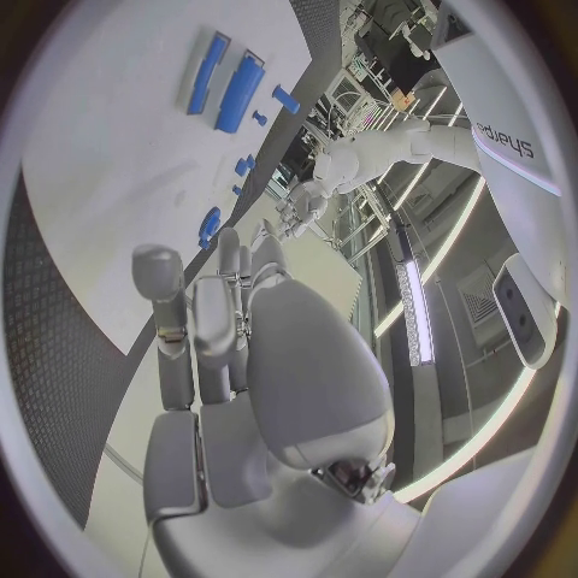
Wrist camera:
Operator: which of pixel 304,111 and pixel 402,231 does the camera see from farther away
Robot: pixel 402,231
Operator: Report the depth value at pixel 396,205.
Robot: 243.9 centimeters
Operator: how far away is pixel 363,146 from pixel 336,152
Robot: 7.8 centimeters
